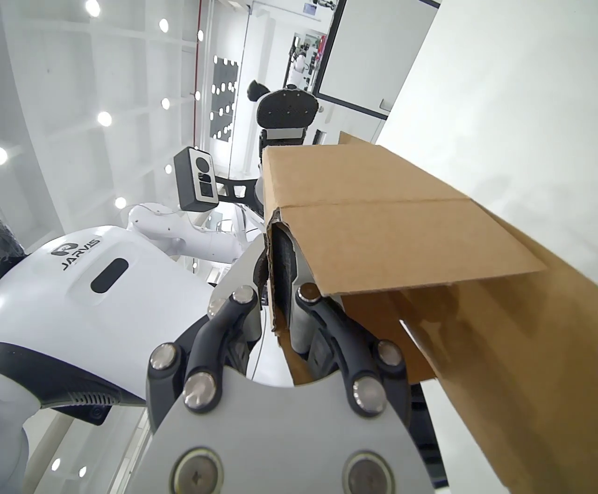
point (82, 175) camera range (meters):
3.78
depth of point (435, 39) (meters):
0.46
lens-to-point (94, 430) distance (meters):
3.21
closest between point (134, 154) and point (65, 57):
point (65, 57)
